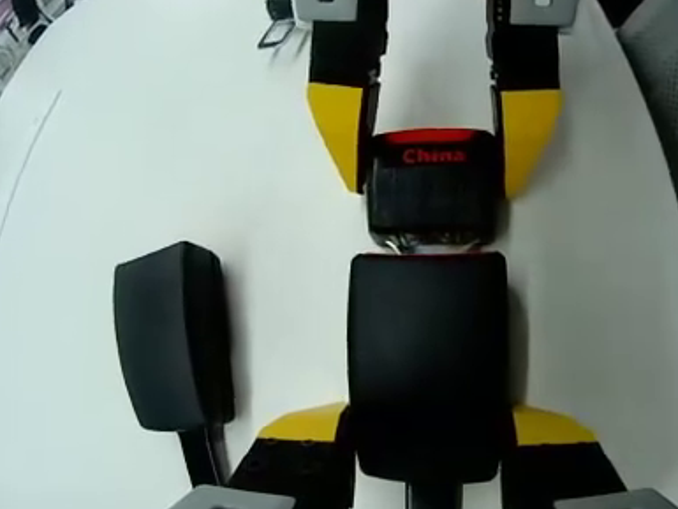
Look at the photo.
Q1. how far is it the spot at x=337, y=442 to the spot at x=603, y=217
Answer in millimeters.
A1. Looks like 133 millimeters.

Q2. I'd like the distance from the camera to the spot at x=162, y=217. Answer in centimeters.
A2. About 18.9 centimeters.

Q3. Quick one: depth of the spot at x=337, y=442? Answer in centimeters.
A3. The spot at x=337, y=442 sits about 8.6 centimeters away.

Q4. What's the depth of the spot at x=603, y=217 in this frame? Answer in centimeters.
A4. 12.6 centimeters from the camera.

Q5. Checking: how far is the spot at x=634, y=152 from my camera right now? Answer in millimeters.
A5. It's roughly 129 millimeters from the lens.

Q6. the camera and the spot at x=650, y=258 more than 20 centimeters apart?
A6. no

